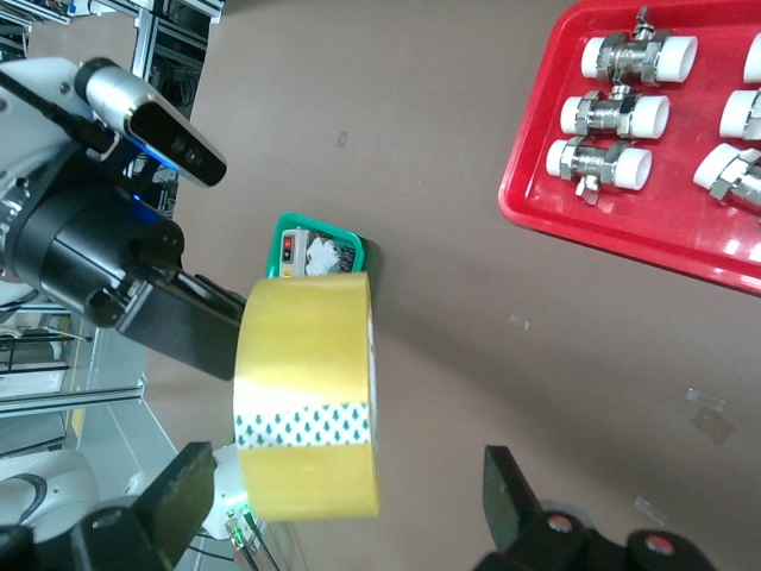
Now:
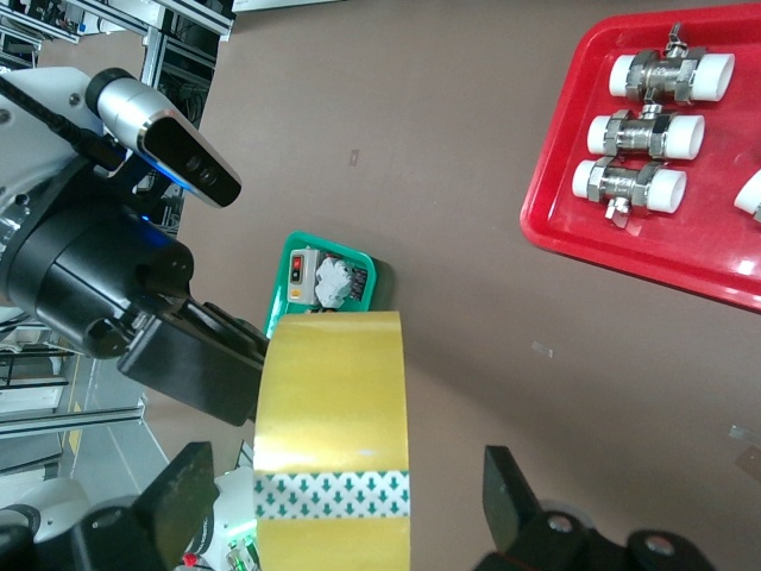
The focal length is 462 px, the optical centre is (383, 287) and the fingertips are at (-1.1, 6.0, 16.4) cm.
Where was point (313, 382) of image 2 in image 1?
[281, 334]
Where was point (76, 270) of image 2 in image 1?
[75, 245]
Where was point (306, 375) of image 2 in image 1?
[275, 328]
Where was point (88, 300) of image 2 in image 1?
[87, 272]
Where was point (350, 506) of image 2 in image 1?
[318, 434]
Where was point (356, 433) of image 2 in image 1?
[322, 373]
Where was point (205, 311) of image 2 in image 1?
[195, 280]
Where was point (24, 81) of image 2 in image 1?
[18, 72]
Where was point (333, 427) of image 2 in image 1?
[302, 369]
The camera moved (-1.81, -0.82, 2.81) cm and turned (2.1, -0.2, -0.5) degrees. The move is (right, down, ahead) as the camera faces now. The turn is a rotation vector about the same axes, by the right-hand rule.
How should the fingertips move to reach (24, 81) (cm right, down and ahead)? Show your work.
In image 1: (18, 72)
Lens distortion: small
Corrected for the turn = (18, 72) rotated by (-2.1, 0.2, 0.5) degrees = (28, 90)
Disparity in y = 90 - 81 = 9 px, too small to triangulate
Estimated depth ≈ 23.4 cm
Right of the camera ≈ -18.4 cm
Down from the camera ≈ -10.6 cm
Offset = (right, down, depth) - fingertips = (-18.4, -10.6, 23.4) - (-1.1, 6.0, 16.4) = (-17.3, -16.6, 7.0) cm
Between the fingers? no
